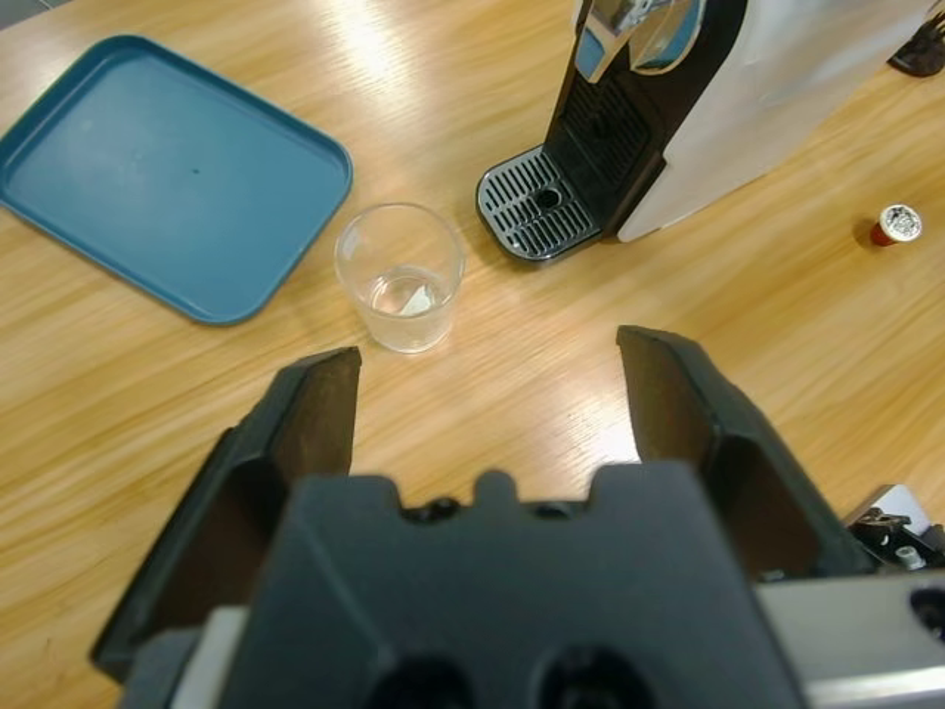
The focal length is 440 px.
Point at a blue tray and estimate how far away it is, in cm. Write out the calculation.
Location: (145, 161)
Endpoints: (113, 270), (223, 80)
Size in the image = sqrt((223 - 113)**2 + (270 - 80)**2) = 220 px
Actual size ~ 17.2 cm
Depth = focal length * actual size / size in the image = 440 * 17.2 / 220 = 34.4 cm
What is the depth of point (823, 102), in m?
0.285
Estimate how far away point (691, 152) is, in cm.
25.1
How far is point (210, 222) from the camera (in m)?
0.322
